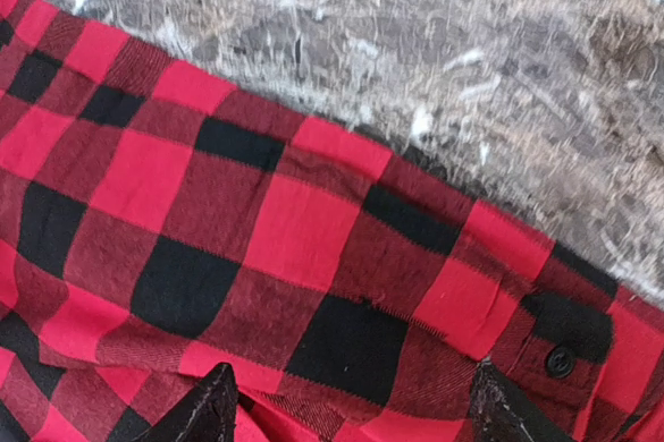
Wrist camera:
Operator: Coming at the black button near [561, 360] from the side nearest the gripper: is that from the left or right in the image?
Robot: left
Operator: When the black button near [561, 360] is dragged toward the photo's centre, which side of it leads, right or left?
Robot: left
